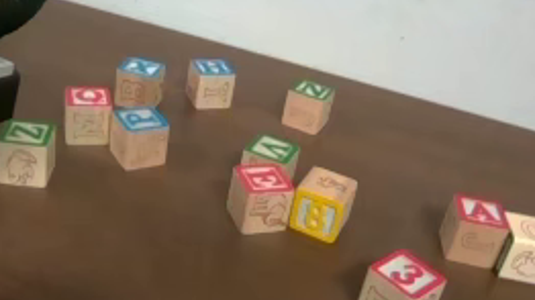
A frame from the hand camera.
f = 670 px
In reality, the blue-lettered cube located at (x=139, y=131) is four centimetres wide.
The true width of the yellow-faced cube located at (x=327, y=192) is three centimetres.
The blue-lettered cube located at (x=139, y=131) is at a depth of forty-three centimetres.
